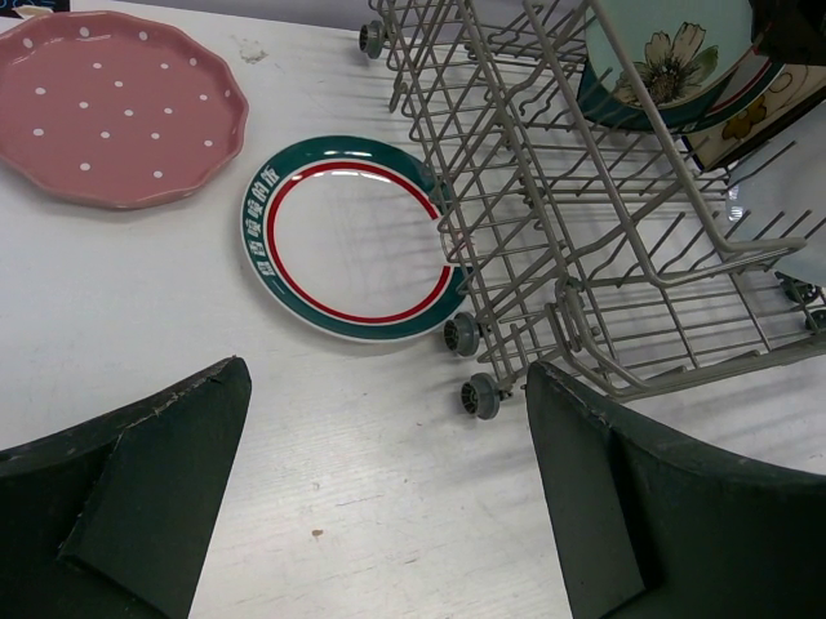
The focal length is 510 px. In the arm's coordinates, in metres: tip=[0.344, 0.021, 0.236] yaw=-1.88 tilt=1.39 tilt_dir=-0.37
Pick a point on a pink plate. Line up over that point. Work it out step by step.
Pink plate: at (124, 115)
Going straight down, the gripper lands at: (287, 490)
Error right in the image ≈ -0.164 m
Error up in the image ≈ 0.276 m
Image right, in the arm's axes = (cos(yaw), sin(yaw)) = (cos(-1.88), sin(-1.88)) = (-0.304, -0.953)
Image up, in the arm's axes = (-sin(yaw), cos(yaw)) = (0.953, -0.304)
Move = error right × image right + error up × image up = -0.164 × (-0.304, -0.953) + 0.276 × (0.953, -0.304) = (0.313, 0.072) m
Goal = tip + move = (0.344, 0.021) + (0.313, 0.072) = (0.657, 0.093) m
Distance to move = √(0.313² + 0.072²) = 0.321 m
Lined up already (within 0.02 m)? 0.321 ≥ 0.02, so no
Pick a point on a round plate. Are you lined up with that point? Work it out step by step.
Round plate: at (342, 241)
Going straight down, the gripper lands at: (287, 490)
Error right in the image ≈ 0.022 m
Error up in the image ≈ 0.199 m
Image right, in the arm's axes = (cos(yaw), sin(yaw)) = (cos(-1.88), sin(-1.88)) = (-0.304, -0.953)
Image up, in the arm's axes = (-sin(yaw), cos(yaw)) = (0.953, -0.304)
Move = error right × image right + error up × image up = 0.022 × (-0.304, -0.953) + 0.199 × (0.953, -0.304) = (0.183, -0.081) m
Goal = tip + move = (0.344, 0.021) + (0.183, -0.081) = (0.527, -0.060) m
Distance to move = √(0.183² + (-0.081)²) = 0.200 m
Lined up (within 0.02 m)? 0.200 ≥ 0.02, so no
